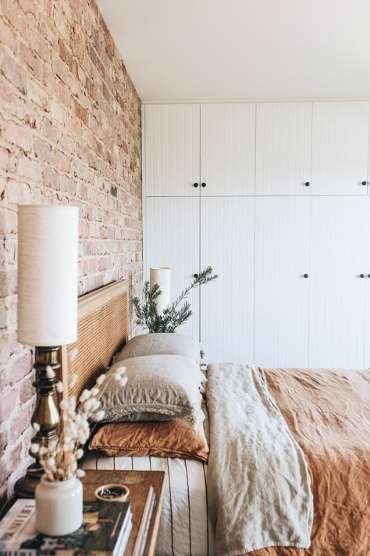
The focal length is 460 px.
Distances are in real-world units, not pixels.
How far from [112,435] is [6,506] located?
1.54 ft

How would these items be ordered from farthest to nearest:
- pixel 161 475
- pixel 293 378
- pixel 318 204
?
pixel 318 204, pixel 293 378, pixel 161 475

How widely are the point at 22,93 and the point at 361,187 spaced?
3.21m

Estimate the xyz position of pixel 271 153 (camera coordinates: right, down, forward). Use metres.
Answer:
(0.72, -1.03, 3.85)

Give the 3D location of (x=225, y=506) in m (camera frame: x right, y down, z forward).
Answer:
(0.13, 0.74, 1.50)

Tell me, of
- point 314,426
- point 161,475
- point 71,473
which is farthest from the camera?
point 314,426

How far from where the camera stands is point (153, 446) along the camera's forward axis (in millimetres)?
1649

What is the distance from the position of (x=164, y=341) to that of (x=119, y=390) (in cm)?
74

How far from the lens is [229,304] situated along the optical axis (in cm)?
392

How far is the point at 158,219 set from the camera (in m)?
3.94

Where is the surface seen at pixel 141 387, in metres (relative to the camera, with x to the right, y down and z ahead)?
(-0.16, 0.40, 1.70)

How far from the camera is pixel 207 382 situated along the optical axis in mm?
2441

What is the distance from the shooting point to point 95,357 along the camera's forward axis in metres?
2.10

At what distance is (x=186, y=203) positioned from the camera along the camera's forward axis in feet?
12.9

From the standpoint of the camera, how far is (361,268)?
3916 millimetres

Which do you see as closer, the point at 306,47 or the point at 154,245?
the point at 306,47

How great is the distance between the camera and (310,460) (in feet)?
5.37

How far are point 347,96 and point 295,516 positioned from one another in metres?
3.33

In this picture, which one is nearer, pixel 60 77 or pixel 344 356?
pixel 60 77

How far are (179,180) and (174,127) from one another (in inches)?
17.3

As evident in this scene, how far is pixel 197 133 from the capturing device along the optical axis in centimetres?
387

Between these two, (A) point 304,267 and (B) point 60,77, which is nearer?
(B) point 60,77

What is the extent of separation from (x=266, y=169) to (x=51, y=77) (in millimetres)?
2579
